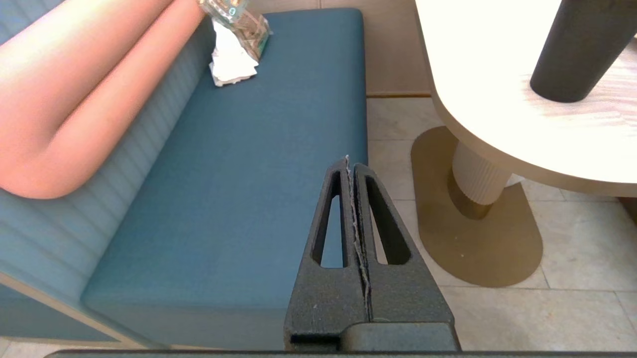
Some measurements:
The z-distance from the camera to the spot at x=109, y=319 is 0.660 meters.
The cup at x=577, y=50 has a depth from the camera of 0.325 meters.
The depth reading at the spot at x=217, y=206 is 0.695 meters.
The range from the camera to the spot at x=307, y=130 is 0.834 meters.
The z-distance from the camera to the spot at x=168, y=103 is 0.904 meters.
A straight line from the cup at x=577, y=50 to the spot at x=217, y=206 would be 0.633 meters long.
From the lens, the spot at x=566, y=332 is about 0.885 meters away.
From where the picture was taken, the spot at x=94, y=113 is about 0.581 meters away.
